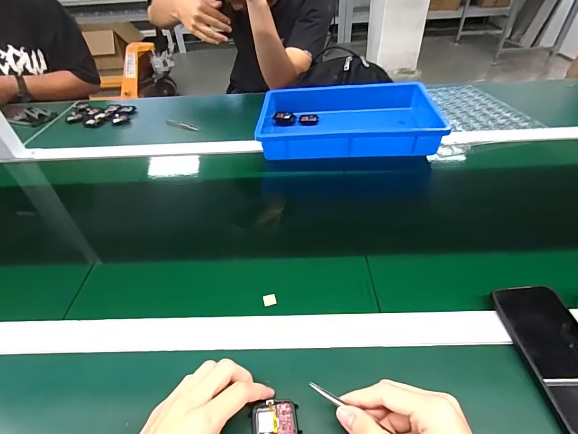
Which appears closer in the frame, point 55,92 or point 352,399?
point 352,399

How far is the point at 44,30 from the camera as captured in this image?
100.3 centimetres

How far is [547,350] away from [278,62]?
0.78 metres

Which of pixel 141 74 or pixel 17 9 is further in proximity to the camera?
pixel 141 74

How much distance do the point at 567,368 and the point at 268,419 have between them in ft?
1.03

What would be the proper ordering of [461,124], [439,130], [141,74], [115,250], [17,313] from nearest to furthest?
[439,130]
[461,124]
[17,313]
[115,250]
[141,74]

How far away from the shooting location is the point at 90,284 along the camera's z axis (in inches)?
18.45

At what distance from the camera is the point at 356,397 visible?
293mm

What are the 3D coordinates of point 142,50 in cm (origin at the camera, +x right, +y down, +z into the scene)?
(-110.7, -125.4, 243.1)

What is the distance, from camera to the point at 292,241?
120.1cm

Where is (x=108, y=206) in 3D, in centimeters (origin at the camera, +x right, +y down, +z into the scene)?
(-73.0, -4.1, 130.3)

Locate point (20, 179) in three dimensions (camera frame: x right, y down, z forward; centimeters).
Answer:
(-64.7, -9.0, 77.6)

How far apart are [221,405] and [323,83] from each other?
2.402 feet

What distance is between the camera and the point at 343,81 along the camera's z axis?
2.680 feet

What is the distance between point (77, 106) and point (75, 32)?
1.059 feet

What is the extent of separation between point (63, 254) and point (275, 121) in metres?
0.73

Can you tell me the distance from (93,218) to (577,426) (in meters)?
1.44

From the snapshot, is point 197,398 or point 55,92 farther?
point 55,92

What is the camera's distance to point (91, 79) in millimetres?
1133

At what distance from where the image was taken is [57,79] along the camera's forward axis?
3.406 ft

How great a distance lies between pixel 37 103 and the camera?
108.0 cm

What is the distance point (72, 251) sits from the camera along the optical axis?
0.93m

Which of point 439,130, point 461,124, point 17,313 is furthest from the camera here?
point 17,313
